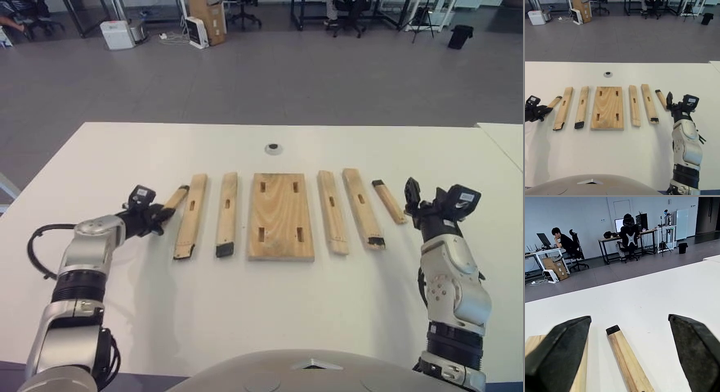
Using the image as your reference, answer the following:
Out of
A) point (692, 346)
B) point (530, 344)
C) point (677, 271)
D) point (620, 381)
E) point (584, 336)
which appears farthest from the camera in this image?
point (677, 271)

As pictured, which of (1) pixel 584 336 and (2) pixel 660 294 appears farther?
(2) pixel 660 294

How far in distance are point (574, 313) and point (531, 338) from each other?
0.096m

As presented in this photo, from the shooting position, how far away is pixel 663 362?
15.8cm

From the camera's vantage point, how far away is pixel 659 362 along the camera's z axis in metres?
0.159

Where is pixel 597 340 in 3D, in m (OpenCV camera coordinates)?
(-0.045, 0.082, 0.221)

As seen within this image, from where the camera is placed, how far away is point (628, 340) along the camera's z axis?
0.202 metres

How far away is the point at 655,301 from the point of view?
29.4cm

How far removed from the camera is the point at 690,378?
62 mm

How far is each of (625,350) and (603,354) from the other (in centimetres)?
4.0

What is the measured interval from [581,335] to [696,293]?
291 mm

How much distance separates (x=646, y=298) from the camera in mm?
314

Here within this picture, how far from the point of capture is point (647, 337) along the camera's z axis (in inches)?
7.93

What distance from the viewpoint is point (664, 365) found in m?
0.154

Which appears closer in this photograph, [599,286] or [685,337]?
[685,337]

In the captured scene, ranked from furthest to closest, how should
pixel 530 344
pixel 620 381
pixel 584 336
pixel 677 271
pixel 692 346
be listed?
pixel 677 271 → pixel 530 344 → pixel 620 381 → pixel 584 336 → pixel 692 346

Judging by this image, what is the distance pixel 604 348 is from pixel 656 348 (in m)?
0.085

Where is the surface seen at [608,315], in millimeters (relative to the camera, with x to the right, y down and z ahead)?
(-33, 48, 285)

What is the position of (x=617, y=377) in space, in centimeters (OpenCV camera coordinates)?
(-0.7, 11.2, 15.9)

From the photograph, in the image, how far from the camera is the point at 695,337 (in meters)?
0.060

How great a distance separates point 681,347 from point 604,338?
169 mm
